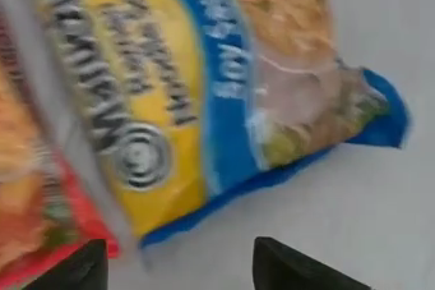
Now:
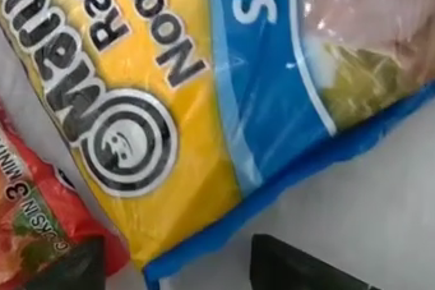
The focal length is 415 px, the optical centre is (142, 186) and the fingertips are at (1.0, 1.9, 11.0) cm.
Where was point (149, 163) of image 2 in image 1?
[153, 172]
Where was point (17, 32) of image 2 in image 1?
[73, 71]
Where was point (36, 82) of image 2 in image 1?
[81, 107]
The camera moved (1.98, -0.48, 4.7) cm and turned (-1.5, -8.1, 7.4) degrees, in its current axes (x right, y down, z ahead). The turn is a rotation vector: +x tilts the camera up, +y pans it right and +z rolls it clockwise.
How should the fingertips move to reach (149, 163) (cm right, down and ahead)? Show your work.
In image 1: (153, 172)
Lens distortion: small
With the camera's turn undone = (153, 172) rotated by (1.5, 8.1, -7.4) degrees = (210, 156)
Shift in x = 210 − 149 = 61 px
Pixels from centre = 210 − 142 = 68 px
Depth = (focal length × move right − pixels from centre × move ahead) ÷ shift = (415 × 1.98 − 68 × 4.7) ÷ 61 = (821.7 − 319.6) ÷ 61 = 502.1 ÷ 61 = 8.2 cm
Right of the camera = (x − centre x) × depth ÷ focal length = (149 − 142) × 8.2 ÷ 415 = 0.1 cm
Down from the camera = (y − centre y) × depth ÷ focal length = (163 − 186) × 8.2 ÷ 415 = -0.5 cm
From the fingertips = (right, down, depth) − fingertips = (0.1, -0.5, 8.2) − (1.0, 1.9, 11.0) = (-0.9, -2.4, -2.8) cm
Between the fingers? no
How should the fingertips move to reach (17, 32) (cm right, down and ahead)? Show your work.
In image 1: (73, 71)
Lens distortion: small
With the camera's turn undone = (73, 71) rotated by (1.5, 8.1, -7.4) degrees = (117, 67)
Shift in x = 117 − 17 = 100 px
Pixels from centre = 117 − 142 = -25 px
Depth = (focal length × move right − pixels from centre × move ahead) ÷ shift = (415 × 1.98 − (-25) × 4.7) ÷ 100 = (821.7 − (-117.5)) ÷ 100 = 939.2 ÷ 100 = 9.4 cm
Right of the camera = (x − centre x) × depth ÷ focal length = (17 − 142) × 9.4 ÷ 415 = -2.8 cm
Down from the camera = (y − centre y) × depth ÷ focal length = (32 − 186) × 9.4 ÷ 415 = -3.5 cm
From the fingertips = (right, down, depth) − fingertips = (-2.8, -3.5, 9.4) − (1.0, 1.9, 11.0) = (-3.8, -5.4, -1.6) cm
Between the fingers? no
